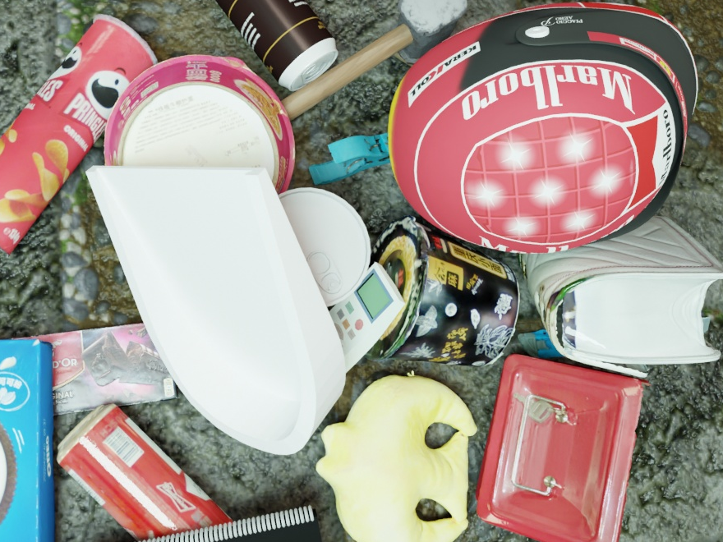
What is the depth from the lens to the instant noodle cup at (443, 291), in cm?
70.3
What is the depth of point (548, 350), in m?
0.78
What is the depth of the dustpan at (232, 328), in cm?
60.5
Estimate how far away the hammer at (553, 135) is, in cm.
80.3
